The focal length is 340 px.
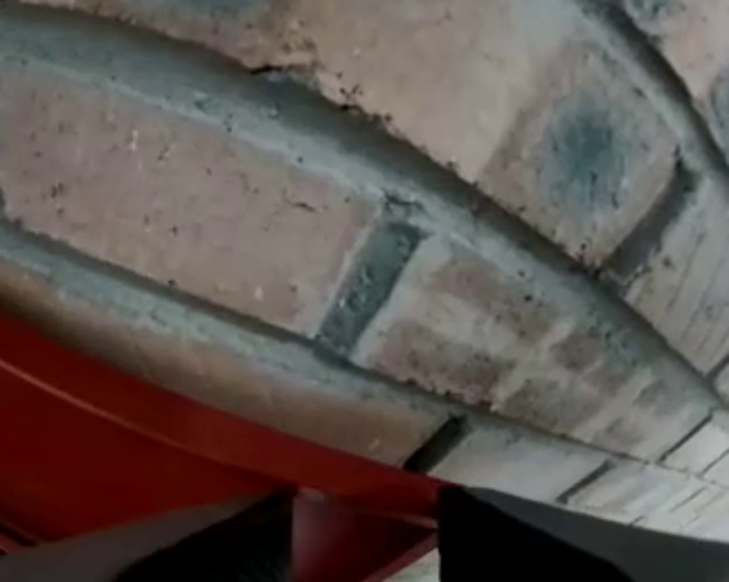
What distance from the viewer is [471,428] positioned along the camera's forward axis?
0.129 meters

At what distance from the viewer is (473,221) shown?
8.5cm

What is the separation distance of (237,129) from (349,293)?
0.050 m

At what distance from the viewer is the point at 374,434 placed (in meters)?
0.127

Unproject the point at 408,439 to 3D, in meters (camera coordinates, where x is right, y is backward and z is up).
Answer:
(0.018, -0.130, -0.061)

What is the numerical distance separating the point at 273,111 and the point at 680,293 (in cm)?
14.8

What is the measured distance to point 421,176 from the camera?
0.079 m

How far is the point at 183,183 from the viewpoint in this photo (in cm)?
7.6

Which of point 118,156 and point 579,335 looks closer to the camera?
point 118,156

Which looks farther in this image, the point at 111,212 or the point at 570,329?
the point at 570,329

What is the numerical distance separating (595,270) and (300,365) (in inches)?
3.88

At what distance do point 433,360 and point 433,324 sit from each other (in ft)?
0.048

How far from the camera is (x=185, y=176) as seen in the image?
75mm

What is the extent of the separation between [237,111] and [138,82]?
0.024 meters

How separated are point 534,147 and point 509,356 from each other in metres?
0.068

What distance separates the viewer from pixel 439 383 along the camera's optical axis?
0.114 m

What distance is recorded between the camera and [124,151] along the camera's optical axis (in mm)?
70

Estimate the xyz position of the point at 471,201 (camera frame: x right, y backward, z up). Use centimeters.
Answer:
(2.7, -8.3, 2.3)

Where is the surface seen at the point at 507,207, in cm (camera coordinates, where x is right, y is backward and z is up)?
(3.7, -8.4, 2.2)

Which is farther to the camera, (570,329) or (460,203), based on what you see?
(570,329)

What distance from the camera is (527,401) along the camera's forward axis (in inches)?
4.85
